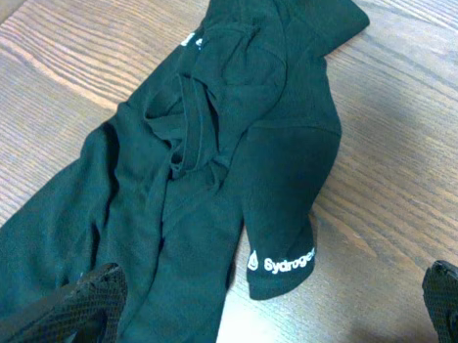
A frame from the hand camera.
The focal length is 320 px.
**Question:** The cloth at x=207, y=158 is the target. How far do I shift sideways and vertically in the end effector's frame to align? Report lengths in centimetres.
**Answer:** left by 6.4 centimetres, down by 5.1 centimetres

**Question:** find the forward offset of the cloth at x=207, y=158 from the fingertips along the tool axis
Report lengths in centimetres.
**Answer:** 20.0 centimetres

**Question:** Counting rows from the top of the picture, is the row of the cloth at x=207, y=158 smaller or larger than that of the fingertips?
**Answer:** smaller

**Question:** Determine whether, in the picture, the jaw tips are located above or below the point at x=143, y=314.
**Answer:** above

